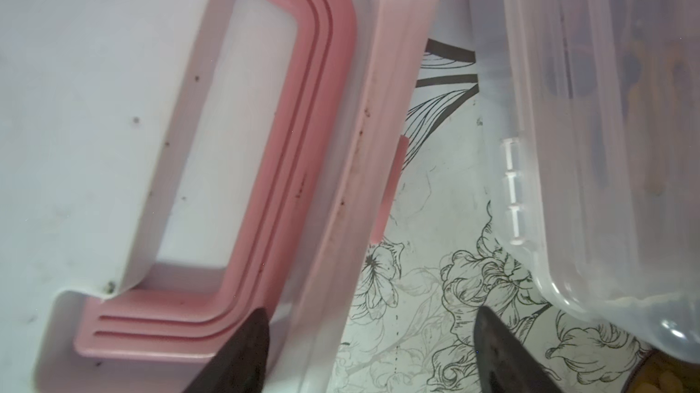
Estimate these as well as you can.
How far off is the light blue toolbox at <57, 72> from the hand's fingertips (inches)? about 4.4 inches
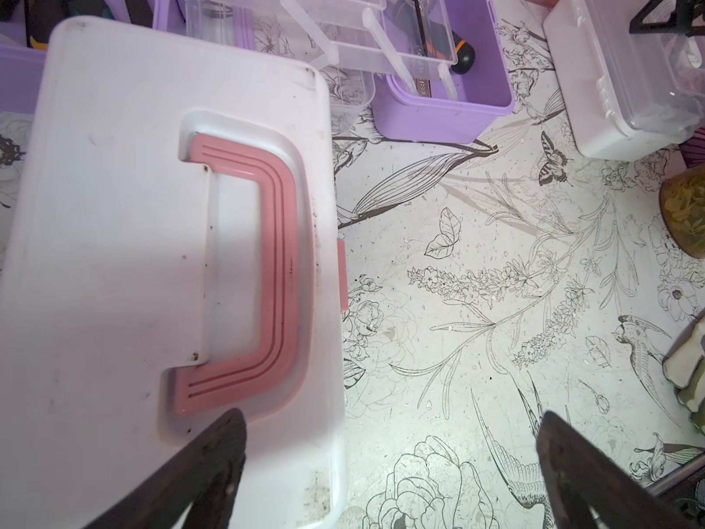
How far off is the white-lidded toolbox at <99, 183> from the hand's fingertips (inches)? about 6.4 inches
